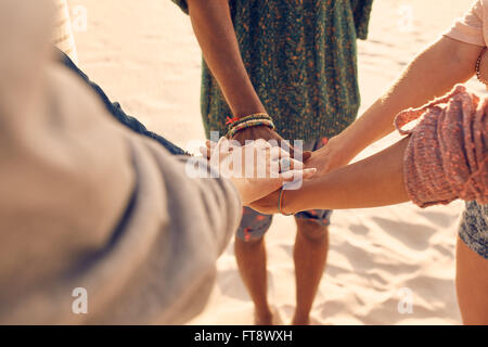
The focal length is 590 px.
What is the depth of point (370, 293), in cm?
112.9
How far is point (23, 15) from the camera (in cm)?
41.1
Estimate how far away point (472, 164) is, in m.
0.590
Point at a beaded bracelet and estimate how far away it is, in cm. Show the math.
Pixel: (249, 126)
Opposite edges: (227, 133), (271, 120)
Span in the image = sqrt((271 - 227)^2 + (133 - 120)^2) = 46 px
Actual span: about 6.5 cm
Distance = focal length * actual span / span in the image = 590 * 6.5 / 46 = 83.4 cm
